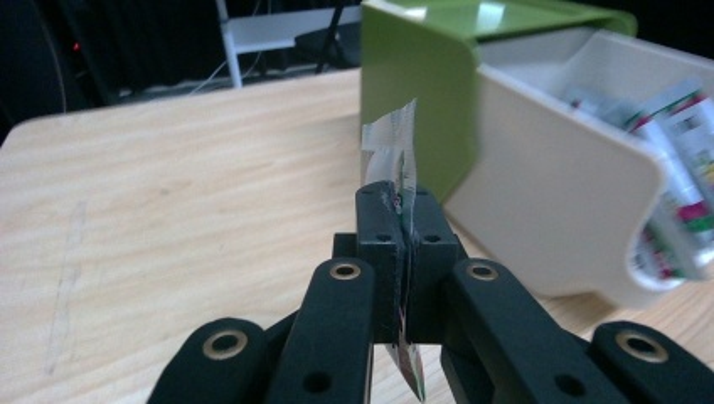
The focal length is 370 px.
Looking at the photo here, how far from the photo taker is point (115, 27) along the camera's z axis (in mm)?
1706

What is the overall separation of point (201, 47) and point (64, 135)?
175.4cm

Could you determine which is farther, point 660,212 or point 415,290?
point 660,212

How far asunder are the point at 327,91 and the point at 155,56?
1.802 meters

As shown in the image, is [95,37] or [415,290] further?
[95,37]

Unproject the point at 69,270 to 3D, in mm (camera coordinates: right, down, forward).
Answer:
(-187, 44, 236)

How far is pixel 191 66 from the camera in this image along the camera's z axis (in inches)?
75.80

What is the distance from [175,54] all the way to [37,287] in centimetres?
197.3

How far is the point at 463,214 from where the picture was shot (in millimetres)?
254

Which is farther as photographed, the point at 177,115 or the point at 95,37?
the point at 95,37

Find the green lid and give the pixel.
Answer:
(418,93)

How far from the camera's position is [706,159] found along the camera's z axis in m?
0.205

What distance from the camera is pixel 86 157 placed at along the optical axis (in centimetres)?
34.3

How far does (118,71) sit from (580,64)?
2.141 m

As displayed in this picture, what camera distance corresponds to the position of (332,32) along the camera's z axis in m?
1.051

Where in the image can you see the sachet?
[389, 154]

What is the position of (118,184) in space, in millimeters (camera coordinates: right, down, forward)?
(-203, -15, 310)

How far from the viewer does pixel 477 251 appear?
24.9 cm

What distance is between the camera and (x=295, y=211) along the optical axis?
0.930ft
